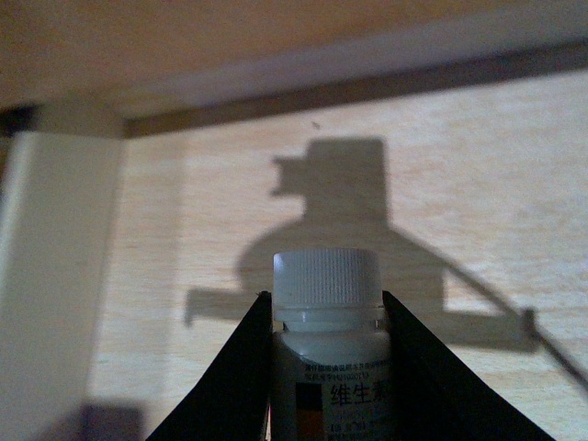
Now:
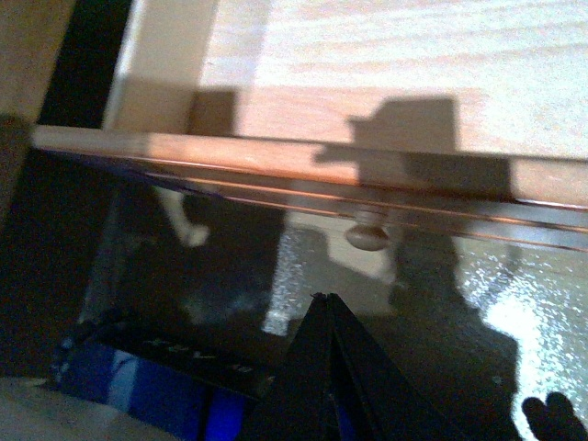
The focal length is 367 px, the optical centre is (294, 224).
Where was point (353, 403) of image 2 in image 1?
on the gripper
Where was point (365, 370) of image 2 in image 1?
on the gripper
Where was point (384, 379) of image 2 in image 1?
on the gripper
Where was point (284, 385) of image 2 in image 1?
on the gripper
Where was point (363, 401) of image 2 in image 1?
on the gripper
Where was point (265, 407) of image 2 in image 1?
on the gripper
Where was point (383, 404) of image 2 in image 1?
on the gripper
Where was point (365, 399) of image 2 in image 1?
on the gripper
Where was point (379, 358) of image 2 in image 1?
on the gripper
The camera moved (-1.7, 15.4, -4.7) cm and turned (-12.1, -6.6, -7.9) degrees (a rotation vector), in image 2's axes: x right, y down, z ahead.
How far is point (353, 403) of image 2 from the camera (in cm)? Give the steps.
Match in image 1: it moves with the camera, so can't triangulate
Estimated depth ≈ 7.2 cm
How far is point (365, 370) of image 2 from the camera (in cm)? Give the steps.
Match in image 1: it moves with the camera, so can't triangulate
Estimated depth ≈ 7.0 cm
